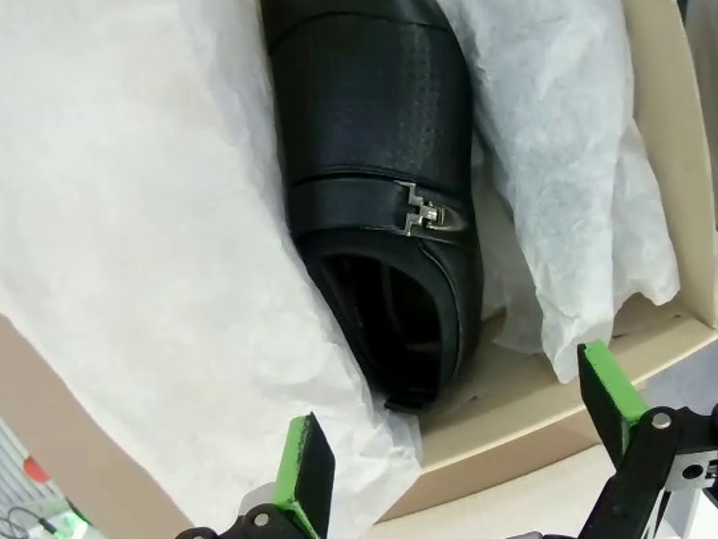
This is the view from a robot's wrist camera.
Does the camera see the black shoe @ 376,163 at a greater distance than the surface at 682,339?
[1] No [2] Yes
[1] No
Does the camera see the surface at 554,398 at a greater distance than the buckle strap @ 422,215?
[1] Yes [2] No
[1] Yes
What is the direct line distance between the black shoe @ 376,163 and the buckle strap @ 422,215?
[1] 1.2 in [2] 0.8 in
[1] 1.2 in
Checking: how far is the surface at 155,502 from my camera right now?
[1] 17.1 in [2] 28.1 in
[1] 17.1 in
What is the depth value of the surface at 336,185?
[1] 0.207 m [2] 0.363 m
[1] 0.207 m
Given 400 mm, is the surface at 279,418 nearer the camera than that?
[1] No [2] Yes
[2] Yes
